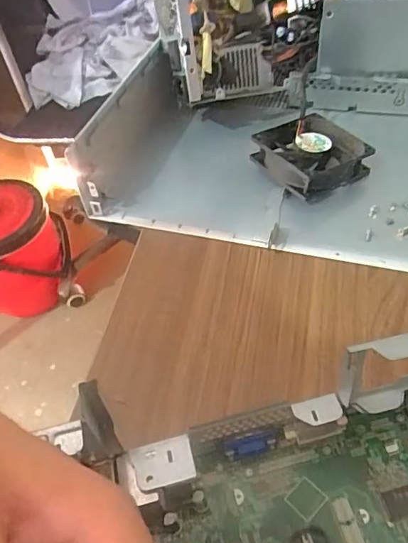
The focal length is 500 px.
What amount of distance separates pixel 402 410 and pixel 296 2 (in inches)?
16.49

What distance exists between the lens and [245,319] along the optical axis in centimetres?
35.8

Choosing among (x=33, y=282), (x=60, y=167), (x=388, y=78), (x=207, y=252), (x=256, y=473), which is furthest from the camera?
(x=60, y=167)

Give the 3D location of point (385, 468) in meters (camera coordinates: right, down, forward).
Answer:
(0.101, 0.110, 0.275)

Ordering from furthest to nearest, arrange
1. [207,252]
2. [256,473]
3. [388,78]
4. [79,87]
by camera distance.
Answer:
1. [79,87]
2. [388,78]
3. [207,252]
4. [256,473]

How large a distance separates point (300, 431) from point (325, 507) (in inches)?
1.62

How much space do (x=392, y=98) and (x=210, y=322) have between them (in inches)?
12.33

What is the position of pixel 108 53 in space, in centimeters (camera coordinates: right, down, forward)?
(-19.8, -45.4, 106.2)

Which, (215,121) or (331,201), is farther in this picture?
(215,121)

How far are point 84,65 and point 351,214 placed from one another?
797 mm

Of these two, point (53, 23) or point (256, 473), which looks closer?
point (256, 473)

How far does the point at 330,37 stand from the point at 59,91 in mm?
704

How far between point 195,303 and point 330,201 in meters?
0.158

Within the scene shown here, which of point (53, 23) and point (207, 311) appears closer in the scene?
point (207, 311)

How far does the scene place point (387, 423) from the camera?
291mm

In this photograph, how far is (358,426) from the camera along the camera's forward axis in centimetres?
29.1

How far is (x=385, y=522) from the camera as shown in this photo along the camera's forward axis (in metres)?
0.257

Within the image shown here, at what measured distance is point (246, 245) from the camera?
406 millimetres

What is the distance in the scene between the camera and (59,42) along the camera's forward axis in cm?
107.5

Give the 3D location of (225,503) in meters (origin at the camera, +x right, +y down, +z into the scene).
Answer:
(0.012, 0.127, 0.272)

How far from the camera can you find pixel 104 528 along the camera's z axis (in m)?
0.138

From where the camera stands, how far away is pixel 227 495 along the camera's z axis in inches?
10.82

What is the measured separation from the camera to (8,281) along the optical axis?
1134mm
